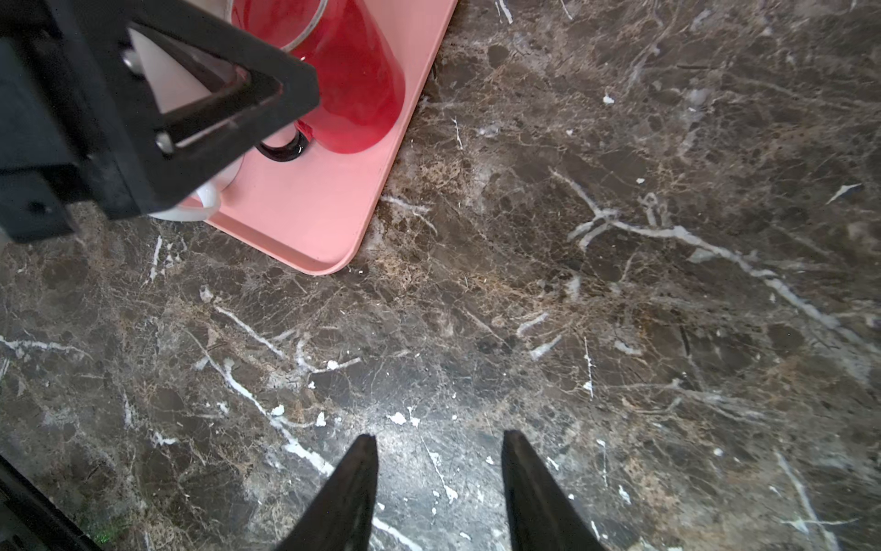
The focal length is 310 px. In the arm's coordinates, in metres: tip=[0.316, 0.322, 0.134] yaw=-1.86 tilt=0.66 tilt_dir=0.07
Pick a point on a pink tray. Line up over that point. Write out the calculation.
Pink tray: pixel (298, 207)
Spot straight below the gripper: (483, 377)
Offset right in the image ≈ -0.149 m
Offset up in the image ≈ 0.123 m
Image right, in the arm's axes = (cos(yaw), sin(yaw)) = (cos(-1.86), sin(-1.86)) = (-0.285, -0.958)
Image up, in the arm's axes = (-sin(yaw), cos(yaw)) = (0.958, -0.285)
Move = offset right · image right + offset up · image up = -0.149 · (-0.285, -0.958) + 0.123 · (0.958, -0.285) = (0.160, 0.108) m
Goal = tip + move = (0.316, 0.322) + (0.160, 0.108) = (0.476, 0.430) m
Distance to move = √(0.160² + 0.108²) = 0.193 m
Lined up before moving (within 0.02 m)? 0.193 ≥ 0.02, so no
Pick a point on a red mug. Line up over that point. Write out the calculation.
Red mug: pixel (328, 33)
Spot straight below the gripper: (483, 377)
Offset right in the image ≈ -0.067 m
Offset up in the image ≈ 0.178 m
Image right, in the arm's axes = (cos(yaw), sin(yaw)) = (cos(-1.86), sin(-1.86)) = (-0.285, -0.958)
Image up, in the arm's axes = (-sin(yaw), cos(yaw)) = (0.958, -0.285)
Move = offset right · image right + offset up · image up = -0.067 · (-0.285, -0.958) + 0.178 · (0.958, -0.285) = (0.190, 0.013) m
Goal = tip + move = (0.316, 0.322) + (0.190, 0.013) = (0.506, 0.335) m
Distance to move = √(0.190² + 0.013²) = 0.190 m
Lined up before moving (within 0.02 m)? 0.190 ≥ 0.02, so no
